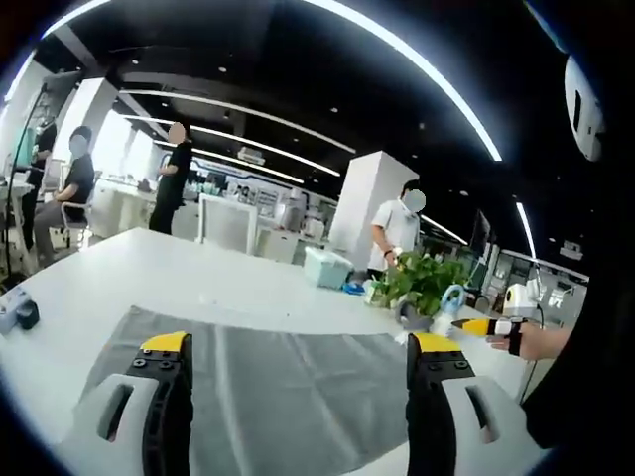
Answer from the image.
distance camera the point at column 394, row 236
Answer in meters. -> around 1.775 meters
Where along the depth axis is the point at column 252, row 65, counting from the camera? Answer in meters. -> around 2.005 meters
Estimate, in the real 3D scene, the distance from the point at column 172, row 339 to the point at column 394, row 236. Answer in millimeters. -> around 1893 millimeters
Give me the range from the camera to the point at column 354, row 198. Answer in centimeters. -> around 372.6 centimeters
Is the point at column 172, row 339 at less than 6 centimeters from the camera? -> nope
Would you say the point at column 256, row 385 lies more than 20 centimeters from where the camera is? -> yep
